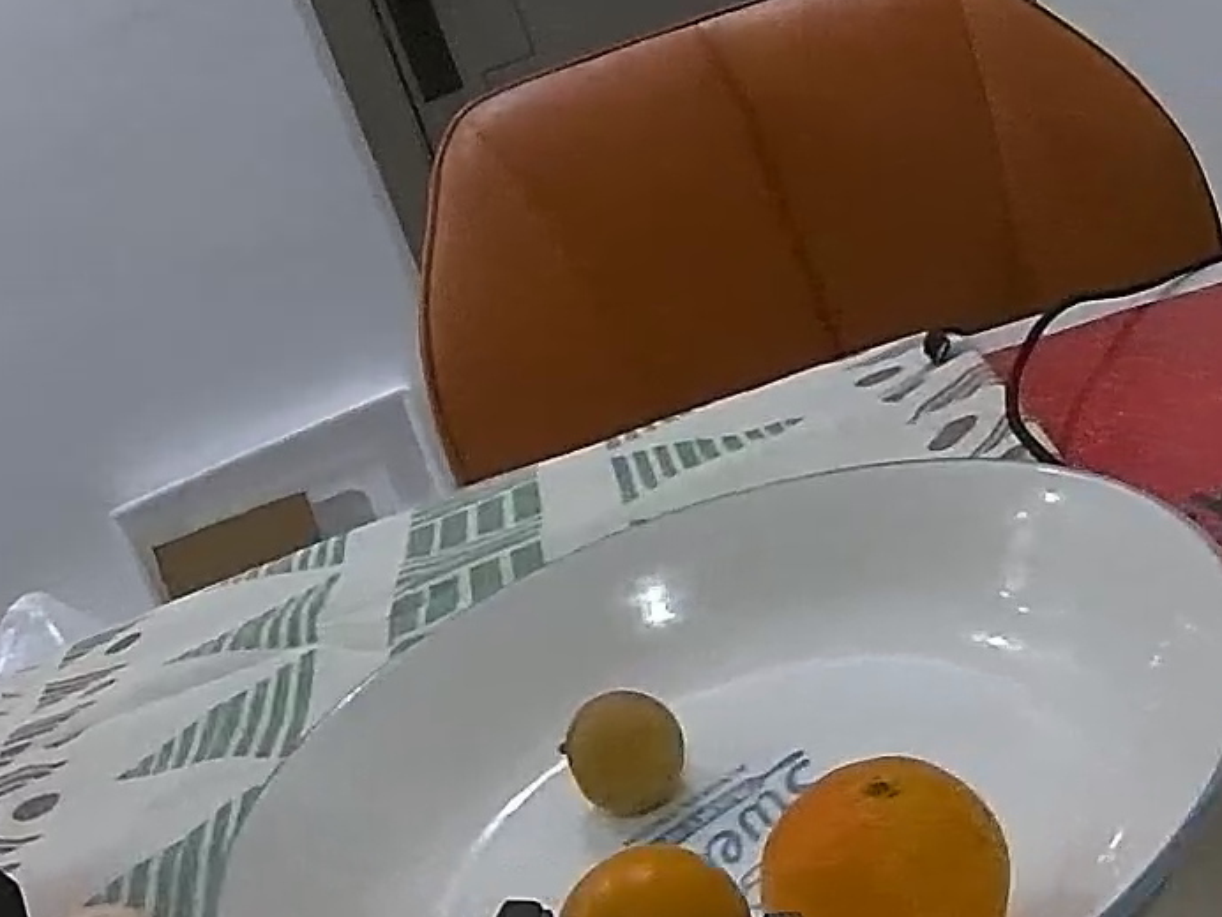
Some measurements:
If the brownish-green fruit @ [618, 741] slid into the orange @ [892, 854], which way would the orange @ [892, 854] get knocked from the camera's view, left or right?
right
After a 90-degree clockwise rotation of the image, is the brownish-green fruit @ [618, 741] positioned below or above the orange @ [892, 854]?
above
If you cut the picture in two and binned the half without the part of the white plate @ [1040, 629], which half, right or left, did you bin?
left
